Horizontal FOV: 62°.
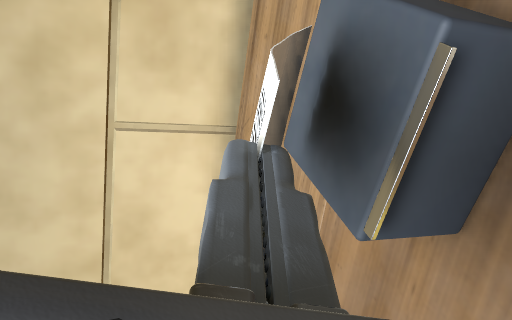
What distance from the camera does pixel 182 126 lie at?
24.61 inches

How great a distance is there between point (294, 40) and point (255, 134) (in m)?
0.07

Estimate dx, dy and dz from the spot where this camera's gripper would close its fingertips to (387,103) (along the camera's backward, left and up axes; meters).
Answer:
(-0.053, -0.065, 0.030)

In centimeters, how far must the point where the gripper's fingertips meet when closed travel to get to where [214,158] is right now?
50.9

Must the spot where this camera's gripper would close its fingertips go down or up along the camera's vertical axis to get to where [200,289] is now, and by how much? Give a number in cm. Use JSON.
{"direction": "down", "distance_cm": 2.1}

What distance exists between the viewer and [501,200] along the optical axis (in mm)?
231

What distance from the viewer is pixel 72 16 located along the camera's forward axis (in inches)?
20.50

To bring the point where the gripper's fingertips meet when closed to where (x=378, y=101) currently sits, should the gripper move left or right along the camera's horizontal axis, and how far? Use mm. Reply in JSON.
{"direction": "right", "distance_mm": 62}

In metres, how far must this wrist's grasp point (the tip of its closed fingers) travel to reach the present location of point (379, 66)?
0.10

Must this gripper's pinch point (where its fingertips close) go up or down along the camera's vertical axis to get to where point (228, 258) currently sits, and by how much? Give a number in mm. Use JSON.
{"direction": "down", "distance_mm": 19}

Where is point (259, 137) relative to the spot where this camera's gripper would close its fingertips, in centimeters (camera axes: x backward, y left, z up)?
(0.6, -0.2, 1.0)

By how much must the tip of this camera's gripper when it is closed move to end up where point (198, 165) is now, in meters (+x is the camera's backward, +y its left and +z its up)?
(-0.500, 0.088, -0.006)

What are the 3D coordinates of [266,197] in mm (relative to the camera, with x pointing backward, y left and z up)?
(-118, -3, -10)

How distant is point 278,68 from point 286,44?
0.44 inches

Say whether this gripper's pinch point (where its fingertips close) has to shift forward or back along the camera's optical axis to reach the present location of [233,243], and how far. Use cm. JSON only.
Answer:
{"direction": "back", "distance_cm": 5.7}

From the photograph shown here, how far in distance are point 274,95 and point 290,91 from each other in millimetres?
106

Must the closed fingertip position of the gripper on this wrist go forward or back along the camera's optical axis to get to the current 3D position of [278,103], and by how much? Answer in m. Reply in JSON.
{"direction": "forward", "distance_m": 0.065}

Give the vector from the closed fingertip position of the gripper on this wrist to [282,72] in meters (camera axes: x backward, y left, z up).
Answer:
(-0.049, -0.014, 0.044)

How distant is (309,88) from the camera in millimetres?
276

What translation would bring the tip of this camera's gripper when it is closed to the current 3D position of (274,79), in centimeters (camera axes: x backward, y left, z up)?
(1.7, -0.7, 2.8)
